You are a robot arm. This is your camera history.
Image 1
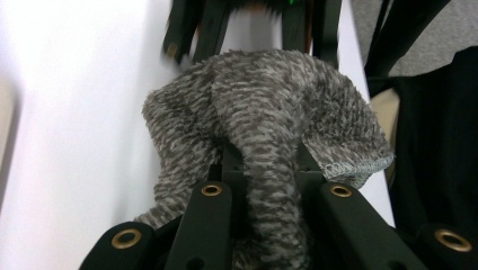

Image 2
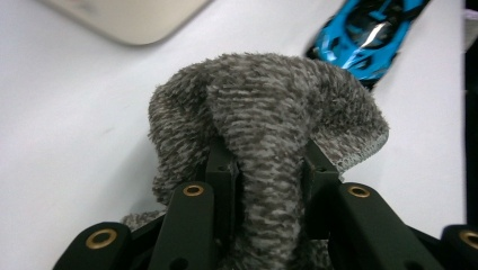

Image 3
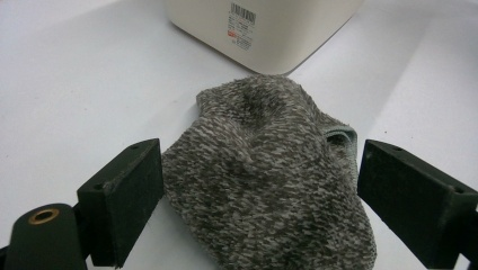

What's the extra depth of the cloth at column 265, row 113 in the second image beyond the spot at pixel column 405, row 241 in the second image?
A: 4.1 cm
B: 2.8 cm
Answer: B
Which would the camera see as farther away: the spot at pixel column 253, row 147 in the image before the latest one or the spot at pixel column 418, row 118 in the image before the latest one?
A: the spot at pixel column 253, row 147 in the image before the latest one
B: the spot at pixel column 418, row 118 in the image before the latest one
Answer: B
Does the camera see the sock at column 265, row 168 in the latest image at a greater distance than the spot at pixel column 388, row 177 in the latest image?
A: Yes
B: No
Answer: A
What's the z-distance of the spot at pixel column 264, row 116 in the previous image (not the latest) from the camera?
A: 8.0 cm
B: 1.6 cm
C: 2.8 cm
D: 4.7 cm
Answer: A
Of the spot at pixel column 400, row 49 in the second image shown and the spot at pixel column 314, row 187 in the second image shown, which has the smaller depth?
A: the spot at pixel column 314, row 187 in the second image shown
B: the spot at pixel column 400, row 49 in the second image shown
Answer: A
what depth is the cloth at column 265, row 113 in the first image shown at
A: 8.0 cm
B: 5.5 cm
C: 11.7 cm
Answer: A
